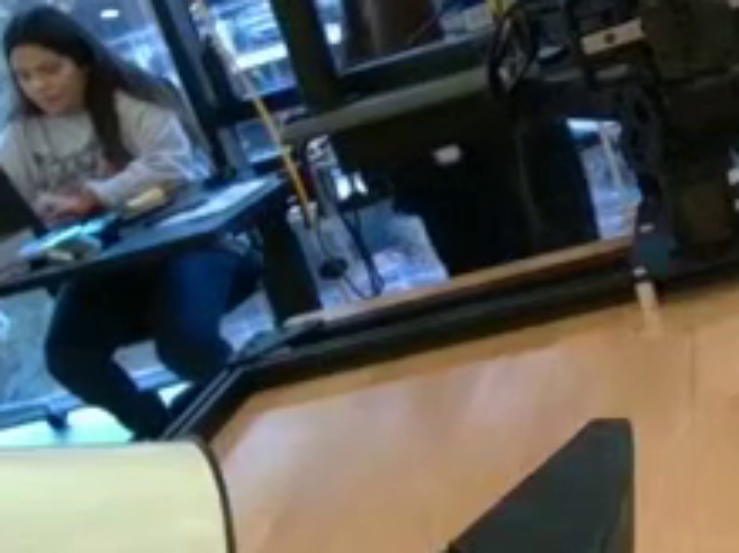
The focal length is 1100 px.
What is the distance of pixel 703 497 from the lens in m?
0.48

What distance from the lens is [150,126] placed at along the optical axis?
258.5 cm

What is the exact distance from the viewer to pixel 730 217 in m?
0.74

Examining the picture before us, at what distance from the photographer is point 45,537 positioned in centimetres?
35.3

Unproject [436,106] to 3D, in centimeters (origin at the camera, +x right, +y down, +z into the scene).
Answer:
(7.1, -17.2, 112.0)

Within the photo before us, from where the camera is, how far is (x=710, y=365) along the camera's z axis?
614mm

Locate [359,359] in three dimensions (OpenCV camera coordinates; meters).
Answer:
(-0.004, 0.061, 0.833)

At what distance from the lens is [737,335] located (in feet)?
2.11

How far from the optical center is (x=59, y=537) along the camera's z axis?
0.35m

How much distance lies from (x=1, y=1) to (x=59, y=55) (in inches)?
50.49

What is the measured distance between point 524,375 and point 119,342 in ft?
6.33

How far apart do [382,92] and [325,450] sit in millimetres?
608

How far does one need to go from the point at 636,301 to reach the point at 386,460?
0.731 feet

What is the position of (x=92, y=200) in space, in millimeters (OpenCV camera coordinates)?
(-561, -160, 2494)

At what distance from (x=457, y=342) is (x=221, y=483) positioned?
17.24 inches

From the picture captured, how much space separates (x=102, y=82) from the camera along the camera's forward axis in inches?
102.99

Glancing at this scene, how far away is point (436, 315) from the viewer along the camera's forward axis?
0.84 m

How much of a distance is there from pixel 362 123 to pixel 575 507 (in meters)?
1.08
